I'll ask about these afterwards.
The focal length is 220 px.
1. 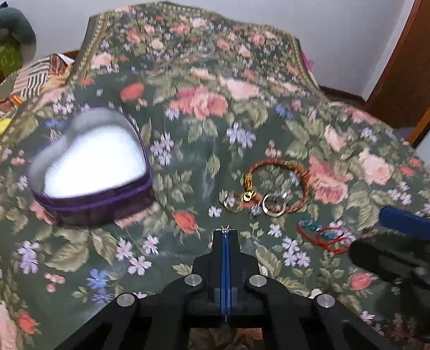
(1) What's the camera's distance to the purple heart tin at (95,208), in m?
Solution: Looks like 0.123 meters.
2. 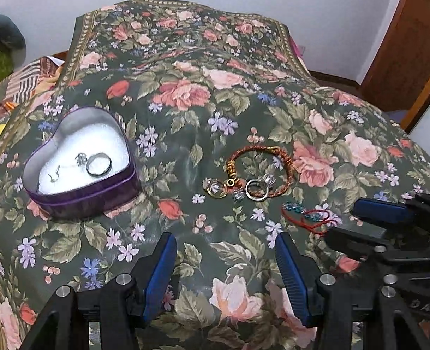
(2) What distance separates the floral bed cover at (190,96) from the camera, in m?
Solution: I'd estimate 0.214 meters.
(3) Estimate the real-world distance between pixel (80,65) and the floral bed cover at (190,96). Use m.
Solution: Estimated: 0.349 meters.
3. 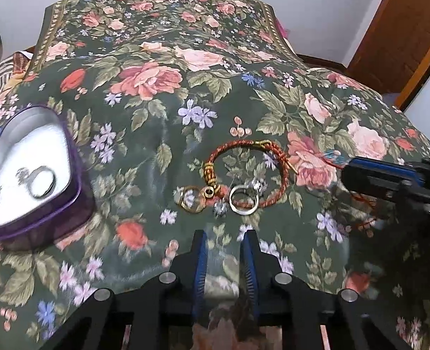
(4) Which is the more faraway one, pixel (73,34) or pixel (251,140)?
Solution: Probably pixel (73,34).
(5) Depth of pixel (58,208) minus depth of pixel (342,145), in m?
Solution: My estimate is -0.084 meters.
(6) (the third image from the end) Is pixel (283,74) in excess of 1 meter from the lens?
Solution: no
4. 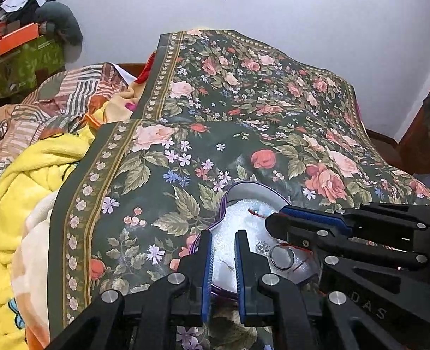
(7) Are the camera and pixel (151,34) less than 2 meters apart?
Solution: yes
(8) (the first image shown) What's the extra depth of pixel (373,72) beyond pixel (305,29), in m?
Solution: About 0.321 meters.
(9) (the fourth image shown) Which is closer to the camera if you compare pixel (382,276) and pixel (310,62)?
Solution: The nearer one is pixel (382,276).
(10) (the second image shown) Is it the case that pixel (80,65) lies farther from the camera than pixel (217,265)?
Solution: yes
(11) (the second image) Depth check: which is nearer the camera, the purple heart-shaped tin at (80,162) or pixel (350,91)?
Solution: The nearer one is the purple heart-shaped tin at (80,162).
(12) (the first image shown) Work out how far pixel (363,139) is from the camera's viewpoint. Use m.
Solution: Roughly 0.225 meters.
